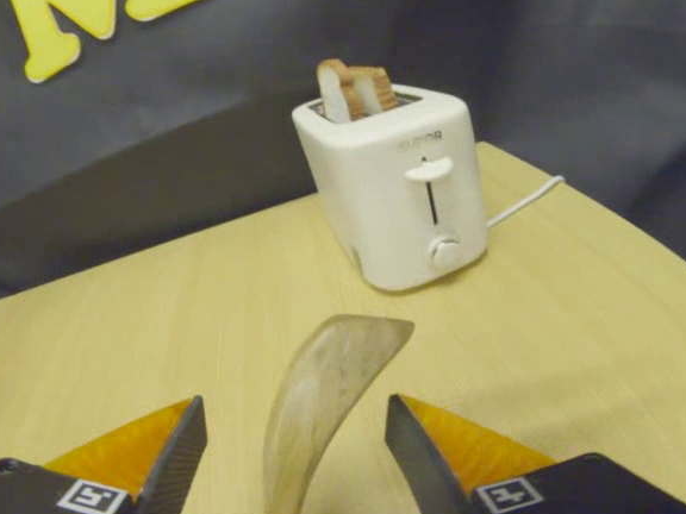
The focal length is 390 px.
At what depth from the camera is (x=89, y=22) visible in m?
0.36

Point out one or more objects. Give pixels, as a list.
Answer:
- wooden spoon [310,418]

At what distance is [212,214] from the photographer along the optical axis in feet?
1.86

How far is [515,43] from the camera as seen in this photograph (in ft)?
1.38

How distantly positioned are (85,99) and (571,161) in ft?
2.36

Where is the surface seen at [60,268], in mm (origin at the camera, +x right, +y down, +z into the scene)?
(-534, 22, 608)

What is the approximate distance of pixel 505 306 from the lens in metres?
0.30

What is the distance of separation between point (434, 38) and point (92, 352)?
2.007ft

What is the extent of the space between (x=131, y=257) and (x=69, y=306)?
13.8 cm

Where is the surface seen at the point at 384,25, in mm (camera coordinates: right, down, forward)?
(63, -326, 413)

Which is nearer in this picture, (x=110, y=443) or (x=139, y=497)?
(x=139, y=497)

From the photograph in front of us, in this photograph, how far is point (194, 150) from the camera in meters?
0.50

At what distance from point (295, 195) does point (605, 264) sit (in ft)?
1.37

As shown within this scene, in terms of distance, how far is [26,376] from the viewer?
1.174ft

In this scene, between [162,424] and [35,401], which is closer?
[162,424]

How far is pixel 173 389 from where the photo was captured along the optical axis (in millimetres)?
304

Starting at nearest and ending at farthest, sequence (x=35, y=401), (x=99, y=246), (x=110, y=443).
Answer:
(x=110, y=443)
(x=35, y=401)
(x=99, y=246)

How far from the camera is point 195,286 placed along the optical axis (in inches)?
17.34
